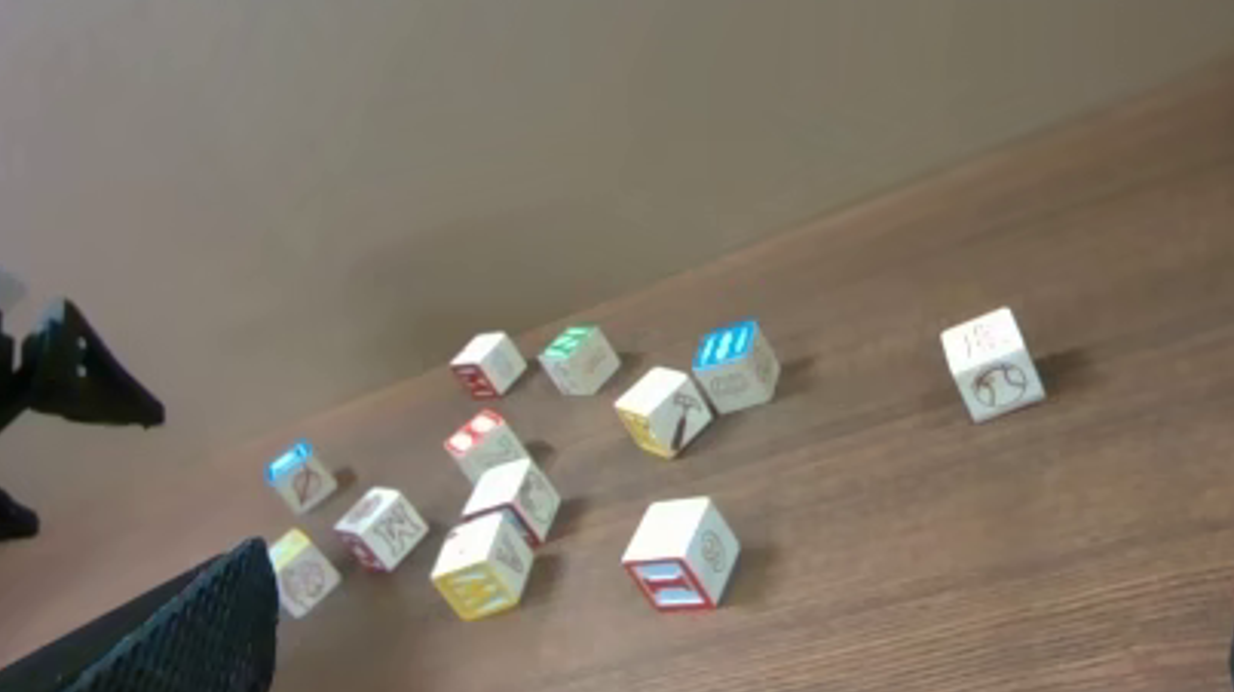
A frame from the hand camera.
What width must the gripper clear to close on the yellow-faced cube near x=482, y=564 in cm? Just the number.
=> 4.1
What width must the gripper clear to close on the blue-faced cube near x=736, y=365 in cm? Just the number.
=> 3.5
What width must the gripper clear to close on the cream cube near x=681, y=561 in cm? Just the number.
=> 3.8
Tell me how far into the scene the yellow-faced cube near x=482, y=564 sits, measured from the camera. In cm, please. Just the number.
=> 42.3
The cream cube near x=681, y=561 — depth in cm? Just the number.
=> 36.5
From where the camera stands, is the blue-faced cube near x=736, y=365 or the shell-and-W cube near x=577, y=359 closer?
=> blue-faced cube
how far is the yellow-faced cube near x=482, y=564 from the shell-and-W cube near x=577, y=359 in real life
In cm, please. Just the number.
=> 16.2
